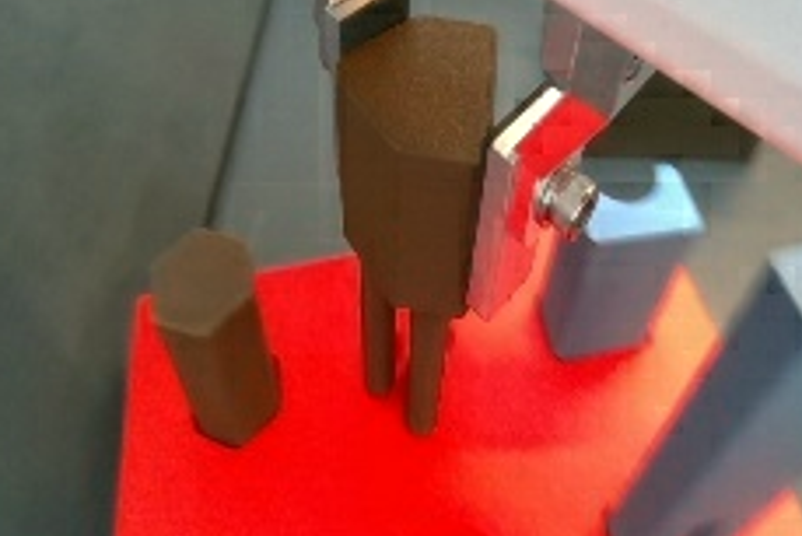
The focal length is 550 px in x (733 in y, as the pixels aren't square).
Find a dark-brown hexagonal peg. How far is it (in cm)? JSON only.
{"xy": [208, 317], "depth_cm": 15.9}
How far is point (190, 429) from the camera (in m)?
0.201
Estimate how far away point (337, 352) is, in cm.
21.5
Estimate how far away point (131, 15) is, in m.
0.302
